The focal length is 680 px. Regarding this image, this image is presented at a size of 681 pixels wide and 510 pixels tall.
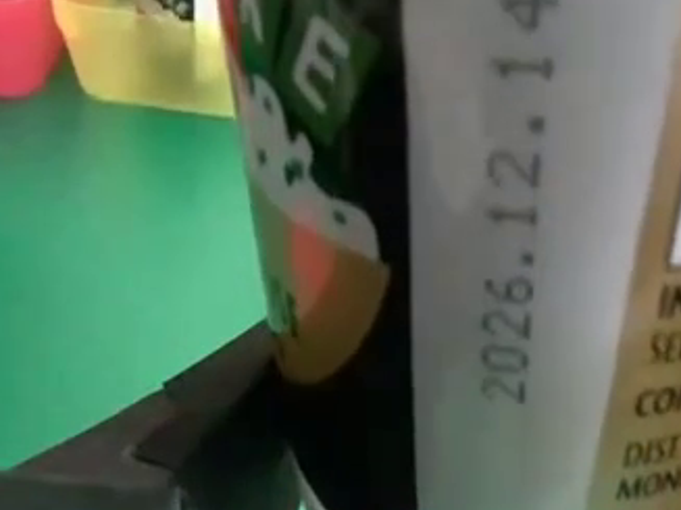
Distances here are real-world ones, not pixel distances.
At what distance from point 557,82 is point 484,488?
4.0cm

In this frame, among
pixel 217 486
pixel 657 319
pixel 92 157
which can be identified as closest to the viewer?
pixel 657 319

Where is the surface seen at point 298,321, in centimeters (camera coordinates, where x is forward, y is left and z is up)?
(7.0, 0.4, -0.7)

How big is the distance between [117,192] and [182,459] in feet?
1.083

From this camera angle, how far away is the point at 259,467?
0.085 meters

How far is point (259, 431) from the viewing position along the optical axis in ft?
0.276

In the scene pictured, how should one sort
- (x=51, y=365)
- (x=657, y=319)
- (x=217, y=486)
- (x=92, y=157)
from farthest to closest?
(x=92, y=157), (x=51, y=365), (x=217, y=486), (x=657, y=319)

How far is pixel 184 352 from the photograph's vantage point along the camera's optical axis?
0.320m

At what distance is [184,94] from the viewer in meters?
0.409

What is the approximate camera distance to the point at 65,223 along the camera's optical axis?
1.171ft

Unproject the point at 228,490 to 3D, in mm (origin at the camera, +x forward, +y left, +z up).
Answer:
(76, 12, -25)

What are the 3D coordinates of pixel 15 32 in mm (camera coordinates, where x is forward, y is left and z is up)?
(373, 168, 117)

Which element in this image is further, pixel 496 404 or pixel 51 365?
pixel 51 365

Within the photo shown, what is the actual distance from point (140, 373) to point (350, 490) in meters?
0.251

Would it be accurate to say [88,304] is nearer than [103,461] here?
No

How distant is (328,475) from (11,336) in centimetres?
27.4

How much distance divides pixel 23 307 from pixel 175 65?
0.504 feet

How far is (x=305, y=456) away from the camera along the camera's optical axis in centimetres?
8.2

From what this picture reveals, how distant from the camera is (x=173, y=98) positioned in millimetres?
412

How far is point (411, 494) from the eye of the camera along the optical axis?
0.225ft

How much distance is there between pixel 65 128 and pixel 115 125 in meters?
0.026

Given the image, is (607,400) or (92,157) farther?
(92,157)

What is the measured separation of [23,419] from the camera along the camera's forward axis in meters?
0.292
